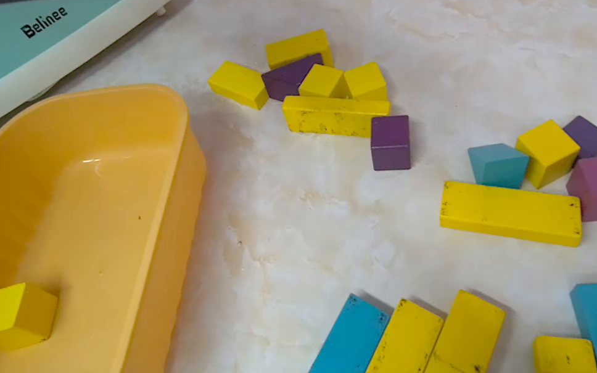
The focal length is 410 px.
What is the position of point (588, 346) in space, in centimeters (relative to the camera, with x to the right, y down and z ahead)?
(16.3, 8.3, 21.6)

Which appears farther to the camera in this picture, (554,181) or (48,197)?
(48,197)

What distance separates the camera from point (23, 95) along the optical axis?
454 millimetres

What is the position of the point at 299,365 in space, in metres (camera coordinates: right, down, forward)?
(0.002, 0.105, 0.269)

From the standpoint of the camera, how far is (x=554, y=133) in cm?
27.3

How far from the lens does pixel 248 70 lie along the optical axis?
406mm

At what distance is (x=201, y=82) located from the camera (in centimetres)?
43.5

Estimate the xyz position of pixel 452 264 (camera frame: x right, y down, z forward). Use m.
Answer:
(0.107, 0.049, 0.275)

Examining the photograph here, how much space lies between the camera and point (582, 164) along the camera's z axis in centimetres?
25.5

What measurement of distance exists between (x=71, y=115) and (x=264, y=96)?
0.521 feet

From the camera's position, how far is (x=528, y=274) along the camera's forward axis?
10.15 inches

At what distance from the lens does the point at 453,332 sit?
0.785 ft

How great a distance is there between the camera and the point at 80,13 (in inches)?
17.79

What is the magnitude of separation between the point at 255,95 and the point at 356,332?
0.725ft

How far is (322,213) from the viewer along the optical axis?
0.32m

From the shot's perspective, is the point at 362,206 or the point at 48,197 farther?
the point at 48,197

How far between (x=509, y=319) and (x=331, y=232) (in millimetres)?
133

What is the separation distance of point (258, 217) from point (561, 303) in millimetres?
220

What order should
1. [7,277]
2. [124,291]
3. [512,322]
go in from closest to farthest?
[512,322], [124,291], [7,277]

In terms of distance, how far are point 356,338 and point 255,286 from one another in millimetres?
86

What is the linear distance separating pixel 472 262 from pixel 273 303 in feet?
0.46

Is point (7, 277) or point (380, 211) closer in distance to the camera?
point (380, 211)

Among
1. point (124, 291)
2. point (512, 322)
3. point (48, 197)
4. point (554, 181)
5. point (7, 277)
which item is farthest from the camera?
point (48, 197)
